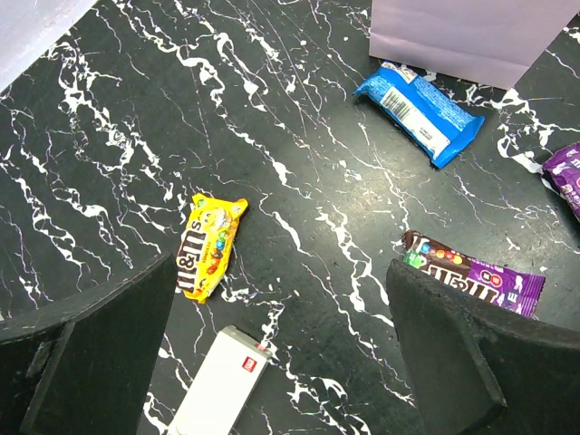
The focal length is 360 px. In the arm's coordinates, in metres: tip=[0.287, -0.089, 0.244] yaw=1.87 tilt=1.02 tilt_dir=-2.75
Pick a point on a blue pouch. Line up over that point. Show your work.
Blue pouch: pixel (441, 127)
Going straight down, the gripper lands at: (317, 269)
Error right in the image ≈ 0.127 m
Error up in the image ≈ 0.139 m
Image right, in the arm's axes = (cos(yaw), sin(yaw)) = (cos(1.87), sin(1.87)) = (-0.295, 0.956)
Image up, in the arm's axes = (-sin(yaw), cos(yaw)) = (-0.956, -0.295)
Move = error right × image right + error up × image up = 0.127 × (-0.295, 0.956) + 0.139 × (-0.956, -0.295) = (-0.170, 0.080) m
Goal = tip + move = (0.287, -0.089) + (-0.170, 0.080) = (0.117, -0.009) m
Length of the move = √((-0.170)² + 0.080²) = 0.188 m
Lined up already (within 0.02 m)? 0.188 ≥ 0.02, so no
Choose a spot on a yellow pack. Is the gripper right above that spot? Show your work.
Yellow pack: pixel (204, 251)
Going straight down, the gripper lands at: (317, 269)
Error right in the image ≈ -0.118 m
Error up in the image ≈ 0.019 m
Image right, in the arm's axes = (cos(yaw), sin(yaw)) = (cos(1.87), sin(1.87)) = (-0.295, 0.956)
Image up, in the arm's axes = (-sin(yaw), cos(yaw)) = (-0.956, -0.295)
Move = error right × image right + error up × image up = -0.118 × (-0.295, 0.956) + 0.019 × (-0.956, -0.295) = (0.017, -0.118) m
Goal = tip + move = (0.287, -0.089) + (0.017, -0.118) = (0.304, -0.207) m
Length of the move = √(0.017² + (-0.118)²) = 0.119 m
Lined up (within 0.02 m)? 0.119 ≥ 0.02, so no
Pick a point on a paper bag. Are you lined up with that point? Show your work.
Paper bag: pixel (484, 41)
Going straight down, the gripper lands at: (317, 269)
Error right in the image ≈ 0.152 m
Error up in the image ≈ 0.196 m
Image right, in the arm's axes = (cos(yaw), sin(yaw)) = (cos(1.87), sin(1.87)) = (-0.295, 0.956)
Image up, in the arm's axes = (-sin(yaw), cos(yaw)) = (-0.956, -0.295)
Move = error right × image right + error up × image up = 0.152 × (-0.295, 0.956) + 0.196 × (-0.956, -0.295) = (-0.232, 0.087) m
Goal = tip + move = (0.287, -0.089) + (-0.232, 0.087) = (0.055, -0.002) m
Length of the move = √((-0.232)² + 0.087²) = 0.248 m
Lined up (within 0.02 m)? 0.248 ≥ 0.02, so no
